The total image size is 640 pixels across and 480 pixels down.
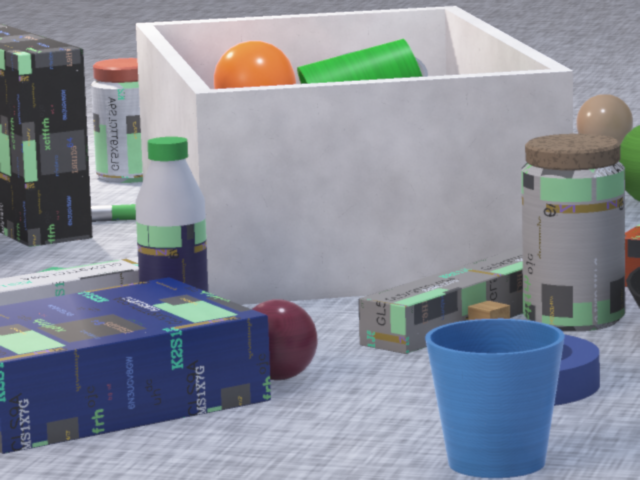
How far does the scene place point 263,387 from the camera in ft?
5.944

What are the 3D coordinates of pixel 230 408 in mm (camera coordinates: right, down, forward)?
(-61, 114, 1801)

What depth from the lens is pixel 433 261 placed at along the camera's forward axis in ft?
6.901

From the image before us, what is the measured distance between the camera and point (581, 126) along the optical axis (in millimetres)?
2634

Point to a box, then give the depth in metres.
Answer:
(438,302), 1.945 metres

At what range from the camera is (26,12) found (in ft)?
12.423

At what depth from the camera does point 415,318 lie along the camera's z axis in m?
1.927

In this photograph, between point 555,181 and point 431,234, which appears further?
point 431,234

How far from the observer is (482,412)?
5.317 feet

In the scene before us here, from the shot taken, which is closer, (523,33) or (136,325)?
(136,325)

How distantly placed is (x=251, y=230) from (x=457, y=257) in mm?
168

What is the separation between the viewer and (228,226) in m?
2.067

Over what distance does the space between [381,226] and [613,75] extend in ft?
3.503

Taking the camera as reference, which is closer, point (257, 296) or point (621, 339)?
point (621, 339)

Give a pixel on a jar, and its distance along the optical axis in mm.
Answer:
(117, 121), 2548 mm

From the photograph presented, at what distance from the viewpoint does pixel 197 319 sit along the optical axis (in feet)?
5.895

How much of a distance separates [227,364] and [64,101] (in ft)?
1.852

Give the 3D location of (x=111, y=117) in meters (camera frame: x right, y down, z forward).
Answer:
(-0.200, -0.118, 2.549)

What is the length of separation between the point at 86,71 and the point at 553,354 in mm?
1700
